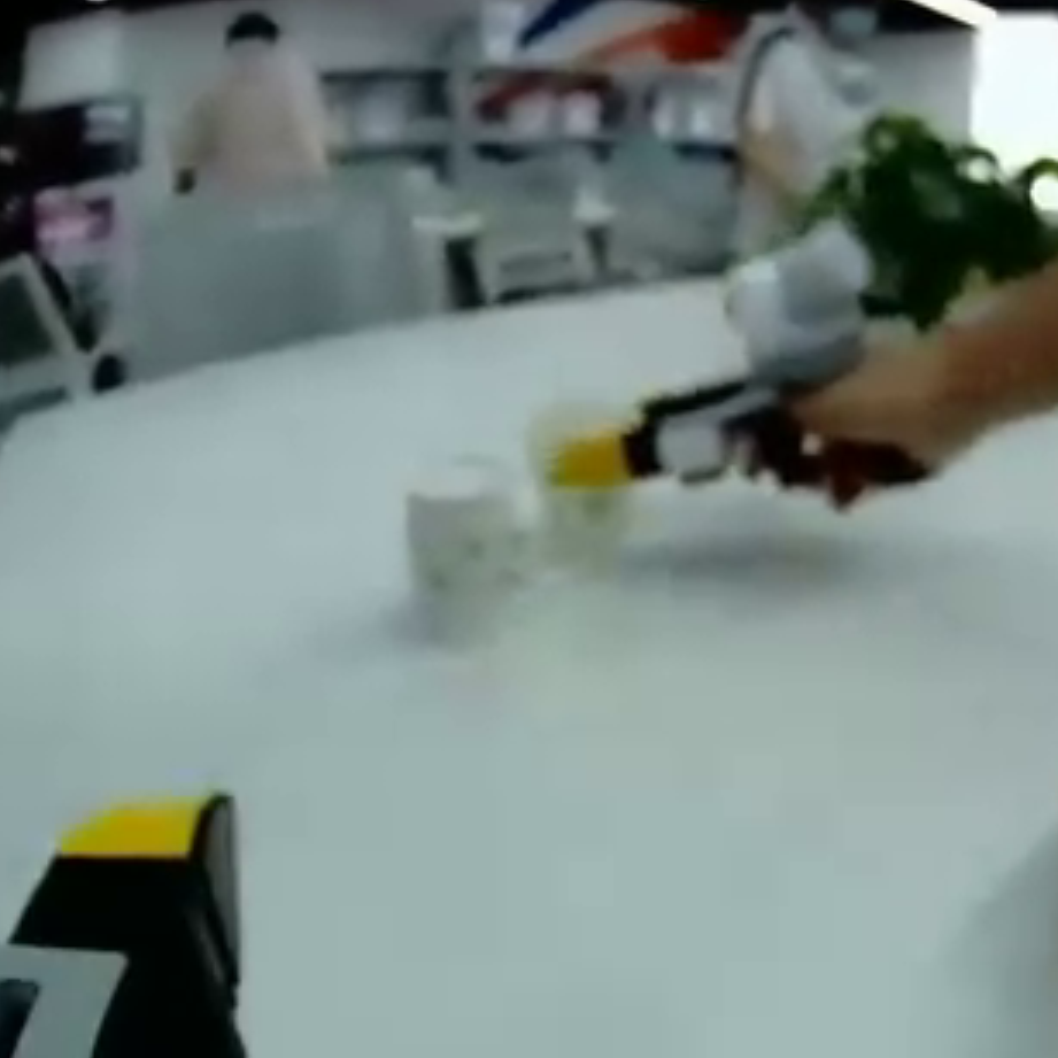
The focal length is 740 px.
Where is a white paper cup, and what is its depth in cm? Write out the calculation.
Position in the image: (463, 508)
Edge pixels: (408, 549), (525, 549)
Apparent span = 525 - 408 = 117 px
Real span ≈ 5.9 cm
Depth = focal length · real span / apparent span = 740 · 5.9 / 117 = 37.3 cm
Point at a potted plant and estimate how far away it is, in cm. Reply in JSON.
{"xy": [945, 222], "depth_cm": 67.7}
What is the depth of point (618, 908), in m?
0.23
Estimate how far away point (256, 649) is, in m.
0.35
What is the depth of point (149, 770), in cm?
26.7
